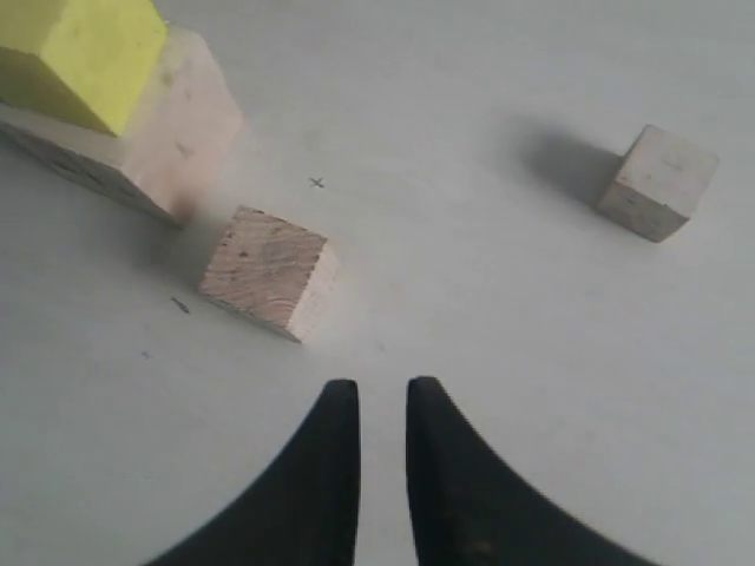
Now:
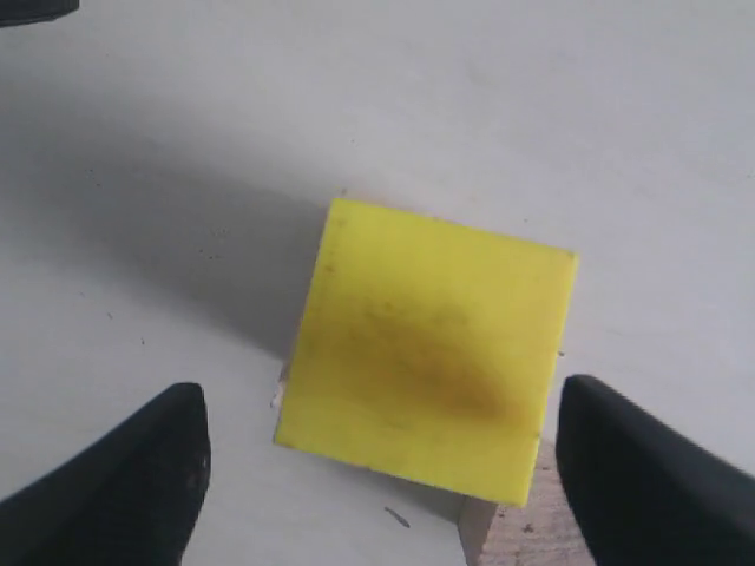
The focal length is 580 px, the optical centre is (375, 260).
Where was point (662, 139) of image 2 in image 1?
[409, 44]
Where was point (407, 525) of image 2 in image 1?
[186, 311]
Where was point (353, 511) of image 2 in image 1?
[144, 299]
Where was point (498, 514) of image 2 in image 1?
[222, 243]
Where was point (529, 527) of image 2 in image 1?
[244, 253]
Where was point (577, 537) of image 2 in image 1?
[279, 260]
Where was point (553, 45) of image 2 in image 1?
out of view
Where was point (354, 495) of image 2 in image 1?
[147, 287]
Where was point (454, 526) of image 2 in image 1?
[223, 312]
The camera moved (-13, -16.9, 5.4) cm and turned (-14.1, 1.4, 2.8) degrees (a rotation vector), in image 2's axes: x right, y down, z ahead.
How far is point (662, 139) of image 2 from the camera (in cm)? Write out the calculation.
Match in image 1: (409, 44)
Lens distortion: small
Without the rotation = (409, 44) rotated by (14.1, -1.4, -2.8) degrees = (383, -140)
Disparity in x = 383 - 662 = -279 px
Pixels from centre = 383 - 375 = 8 px
Depth = (focal length * move right - pixels from centre * move ahead) / disparity = (580 * (-13) - 8 * 5.4) / (-279) = (-7540 - 43.2) / (-279) = -7583.2 / (-279) = 27.2 cm
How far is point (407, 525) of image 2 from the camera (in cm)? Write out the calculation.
Match in image 1: (186, 311)
Lens distortion: small
Without the rotation = (186, 311) rotated by (14.1, -1.4, -2.8) degrees = (168, 177)
Disparity in y = 177 - 525 = -348 px
Pixels from centre = 177 - 260 = -83 px
Depth = (focal length * move down - pixels from centre * move ahead) / disparity = (580 * (-16.9) - (-83) * 5.4) / (-348) = (-9802 - (-448.2)) / (-348) = -9353.8 / (-348) = 26.9 cm
